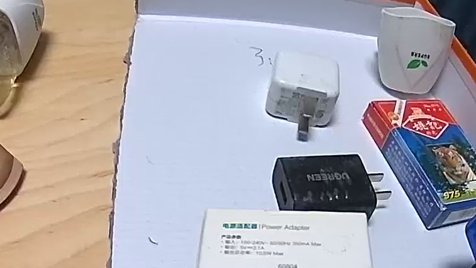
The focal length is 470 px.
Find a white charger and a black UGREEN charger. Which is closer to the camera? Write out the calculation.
White charger: at (303, 85), depth ≈ 26.0 cm
Black UGREEN charger: at (325, 182), depth ≈ 22.5 cm
Depths: 22.5 < 26.0
Closer: black UGREEN charger
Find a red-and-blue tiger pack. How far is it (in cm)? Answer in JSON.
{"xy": [432, 161], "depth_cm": 25.8}
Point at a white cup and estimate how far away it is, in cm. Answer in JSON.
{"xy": [414, 46], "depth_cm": 29.3}
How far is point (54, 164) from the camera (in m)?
0.22
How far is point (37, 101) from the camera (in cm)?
24.8
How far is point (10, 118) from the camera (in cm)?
23.5
